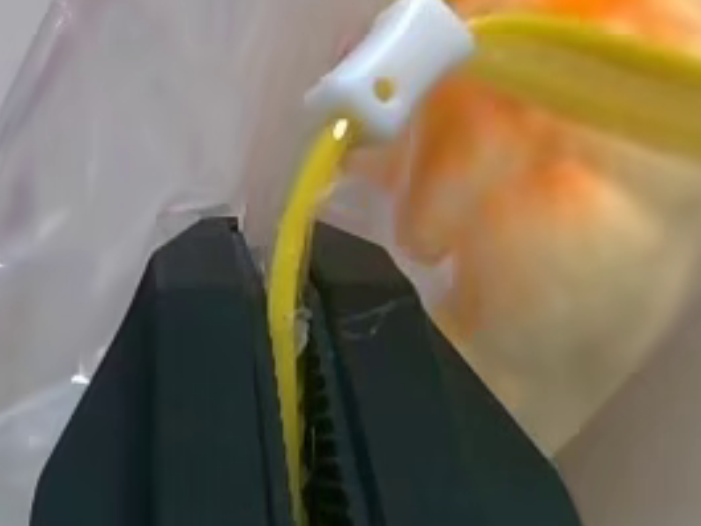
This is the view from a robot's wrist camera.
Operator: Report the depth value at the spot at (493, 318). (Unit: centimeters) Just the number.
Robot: 12.4
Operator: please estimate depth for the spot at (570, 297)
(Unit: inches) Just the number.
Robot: 4.8
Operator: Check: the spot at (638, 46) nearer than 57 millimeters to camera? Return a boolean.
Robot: False
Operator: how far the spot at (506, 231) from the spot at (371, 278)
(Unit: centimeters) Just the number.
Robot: 4.2
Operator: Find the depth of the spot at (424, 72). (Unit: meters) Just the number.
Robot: 0.086
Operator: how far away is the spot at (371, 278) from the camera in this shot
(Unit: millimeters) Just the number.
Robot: 81
